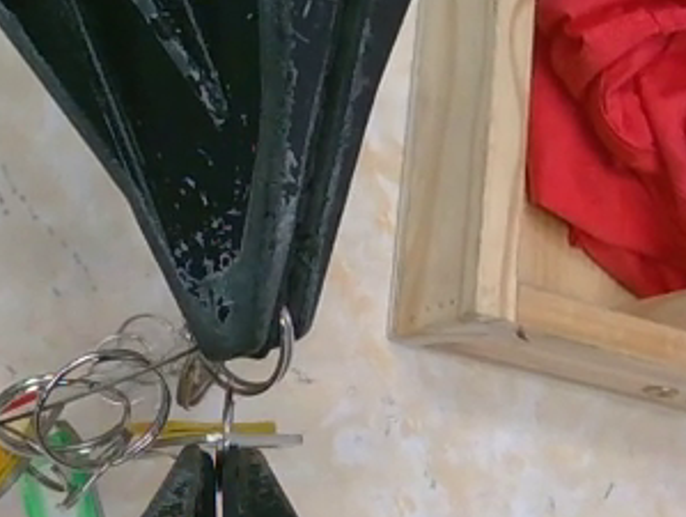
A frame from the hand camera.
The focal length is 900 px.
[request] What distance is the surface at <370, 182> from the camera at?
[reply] Around 346 mm
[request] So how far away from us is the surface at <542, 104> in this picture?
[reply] Around 368 mm
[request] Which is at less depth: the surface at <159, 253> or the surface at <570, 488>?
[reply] The surface at <159, 253>
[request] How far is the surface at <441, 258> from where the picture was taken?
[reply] Around 313 mm
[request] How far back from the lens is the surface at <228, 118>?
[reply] Around 117 mm
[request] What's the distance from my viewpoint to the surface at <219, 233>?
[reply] Around 123 mm
